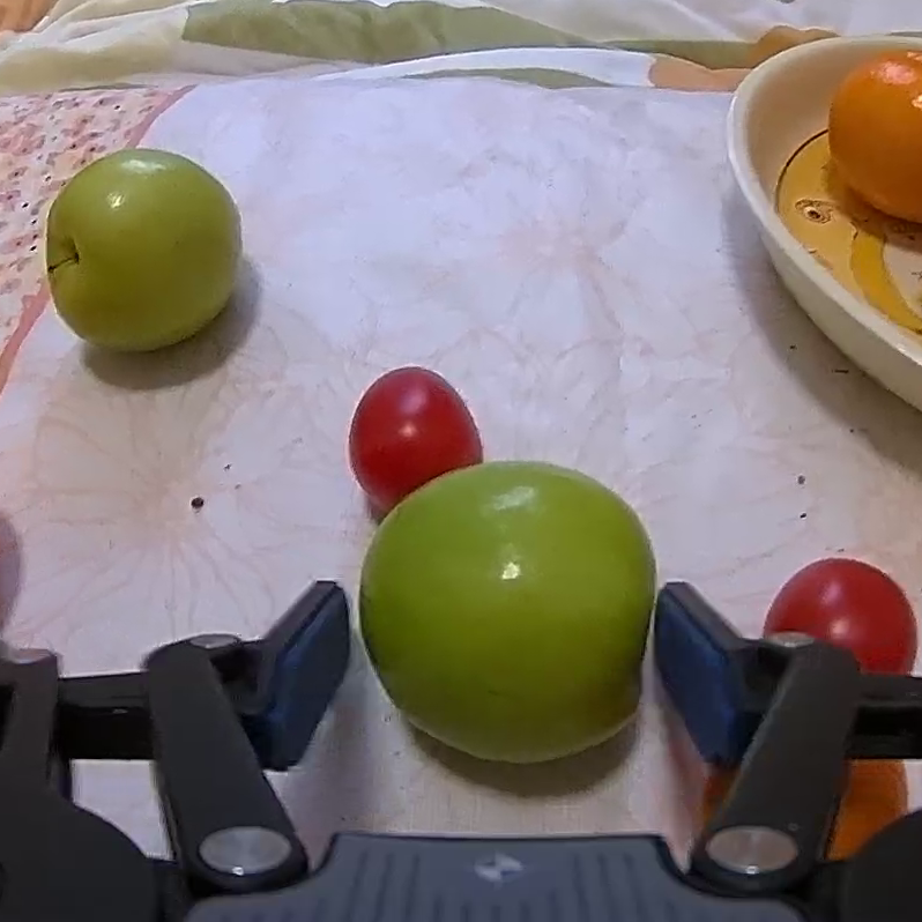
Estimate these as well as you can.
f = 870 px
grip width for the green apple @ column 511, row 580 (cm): 4.3
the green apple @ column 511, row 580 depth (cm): 11.7
